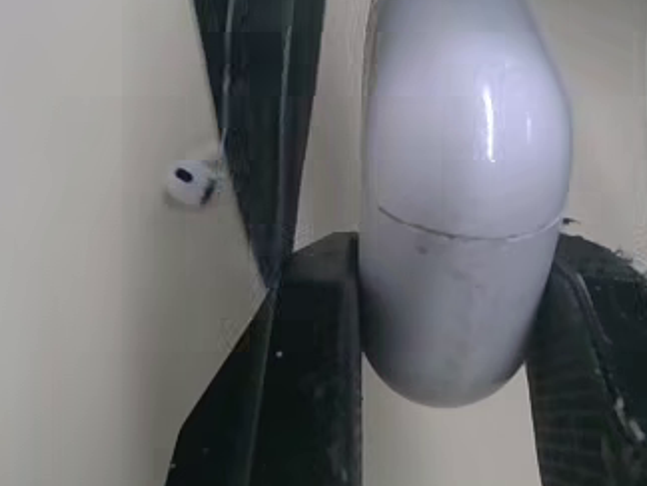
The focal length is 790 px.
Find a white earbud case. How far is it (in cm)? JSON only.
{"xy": [466, 151], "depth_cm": 7.0}
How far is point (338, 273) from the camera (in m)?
0.079
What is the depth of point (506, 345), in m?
0.080
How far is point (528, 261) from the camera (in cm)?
7.4
